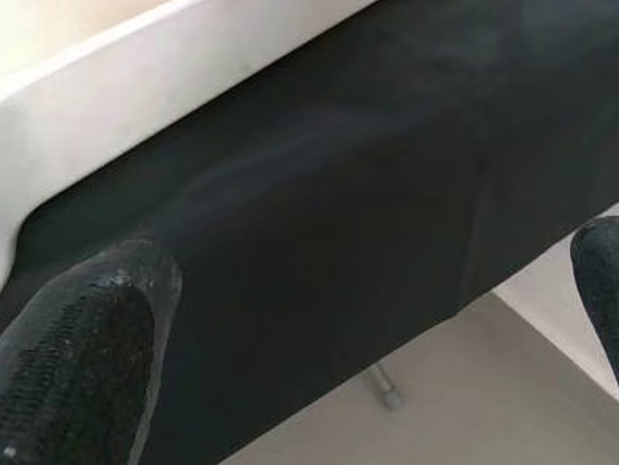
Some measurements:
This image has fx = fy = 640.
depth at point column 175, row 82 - 24 centimeters
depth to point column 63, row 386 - 7 centimeters
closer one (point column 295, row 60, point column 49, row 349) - point column 49, row 349
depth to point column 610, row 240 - 9 centimeters
